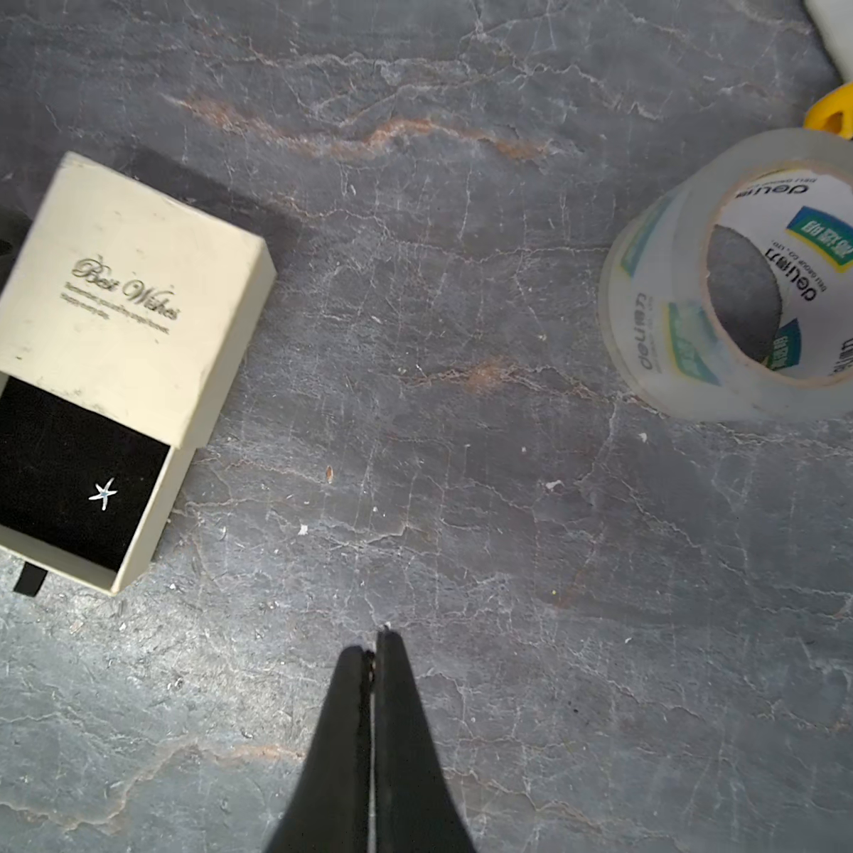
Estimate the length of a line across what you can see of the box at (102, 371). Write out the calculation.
Physical span ≈ 13.9 cm
Opposite edges: (22, 558), (176, 201)
Span in pixels = √((176 − 22)² + (558 − 201)²) = 389 px
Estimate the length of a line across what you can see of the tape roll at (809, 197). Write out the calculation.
Physical span ≈ 10.0 cm
Opposite edges: (765, 133), (765, 418)
Span in pixels = 418 − 133 = 285 px
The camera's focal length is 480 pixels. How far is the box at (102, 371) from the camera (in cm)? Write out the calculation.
Depth = focal length × physical span / span in pixels = 480 × 13.9 / 389 = 17.2 cm
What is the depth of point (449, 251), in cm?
21.9
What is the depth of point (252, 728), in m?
0.203
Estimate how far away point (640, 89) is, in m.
0.229
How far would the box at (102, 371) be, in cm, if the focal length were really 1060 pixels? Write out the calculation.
Depth = focal length × physical span / span in pixels = 1060 × 13.9 / 389 = 37.9 cm
